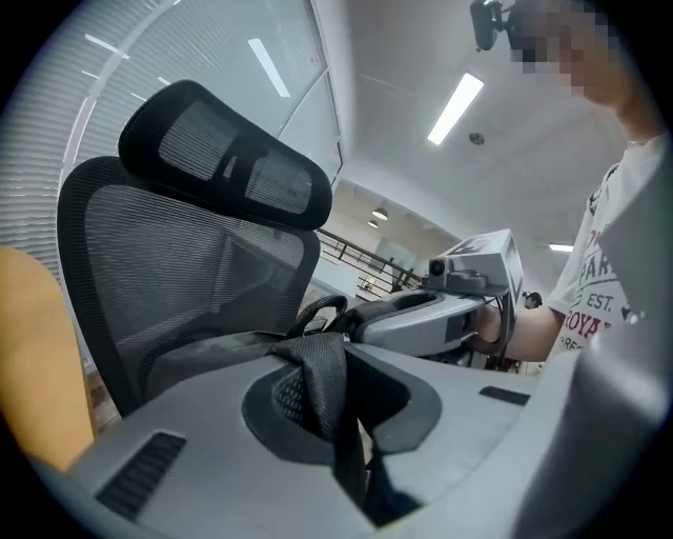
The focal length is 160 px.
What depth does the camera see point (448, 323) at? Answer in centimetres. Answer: 10
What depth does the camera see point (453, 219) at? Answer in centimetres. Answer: 267
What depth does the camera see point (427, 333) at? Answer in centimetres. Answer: 10
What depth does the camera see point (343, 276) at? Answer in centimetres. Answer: 117
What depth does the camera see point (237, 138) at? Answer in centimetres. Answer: 19
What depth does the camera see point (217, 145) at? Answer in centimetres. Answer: 17
